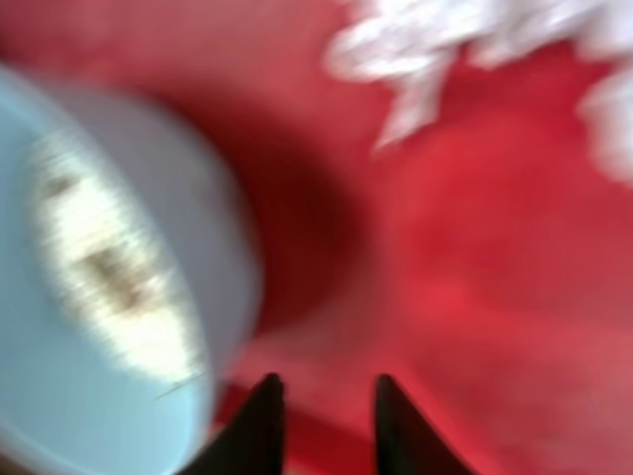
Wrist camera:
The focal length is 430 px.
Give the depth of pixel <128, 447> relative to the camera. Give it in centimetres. 13.0 centimetres or so.
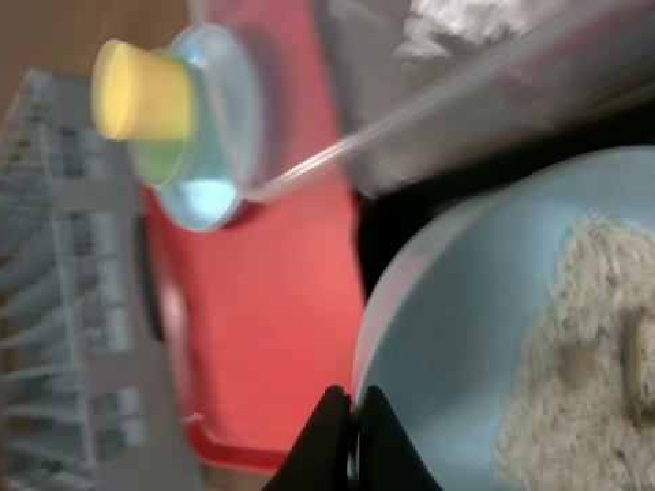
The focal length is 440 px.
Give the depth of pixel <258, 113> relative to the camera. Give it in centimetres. 35.0 centimetres or so.
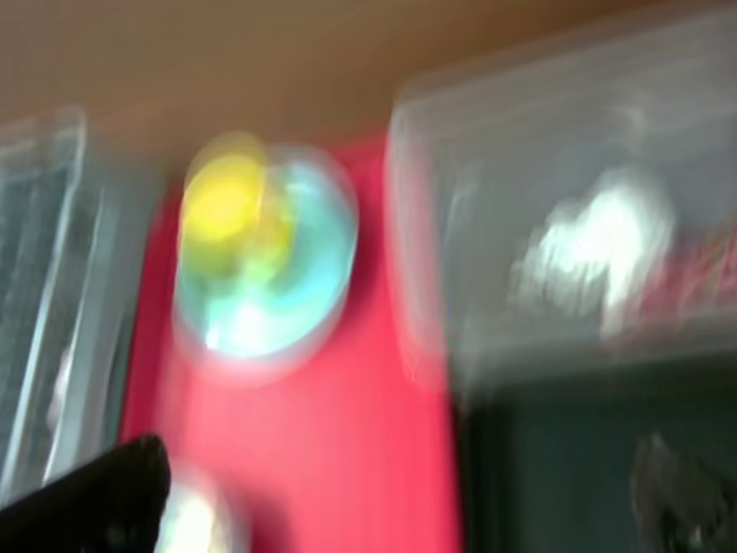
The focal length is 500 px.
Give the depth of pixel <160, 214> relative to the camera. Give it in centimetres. 55.9 centimetres or so.
